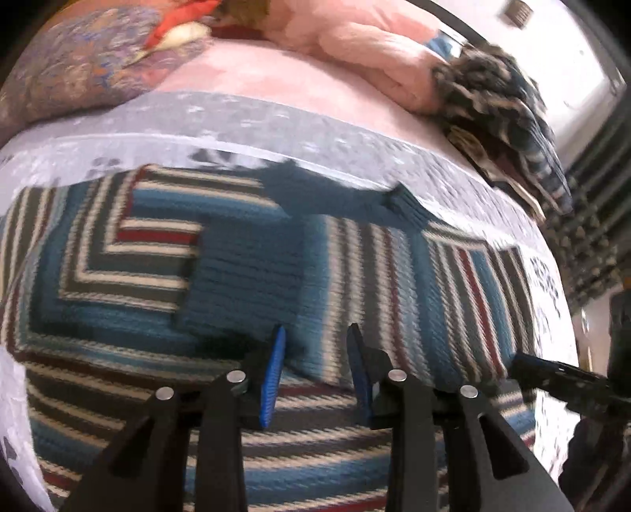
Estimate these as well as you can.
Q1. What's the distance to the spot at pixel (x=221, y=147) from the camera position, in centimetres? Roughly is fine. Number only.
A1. 23

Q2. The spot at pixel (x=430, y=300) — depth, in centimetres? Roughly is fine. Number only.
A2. 19

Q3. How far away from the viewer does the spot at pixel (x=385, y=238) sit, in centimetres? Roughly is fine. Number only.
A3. 20

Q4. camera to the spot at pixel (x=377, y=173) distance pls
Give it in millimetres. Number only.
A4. 291

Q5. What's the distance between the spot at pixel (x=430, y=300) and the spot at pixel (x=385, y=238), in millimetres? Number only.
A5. 67

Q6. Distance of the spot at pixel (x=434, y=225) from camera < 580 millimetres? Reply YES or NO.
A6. YES

